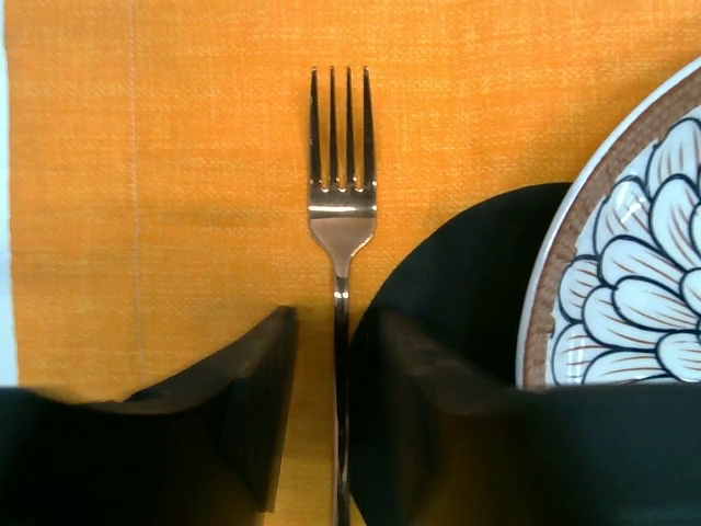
The depth at the spot at (471, 272) is 144 millimeters.
The distance from the camera to the spot at (563, 292) is 126 millimeters.
The distance from the camera to the spot at (312, 197) is 146 millimeters.
From the spot at (232, 205) to the spot at (471, 272) it is 85 millimeters.
The depth at the spot at (314, 176) is 146 millimeters.
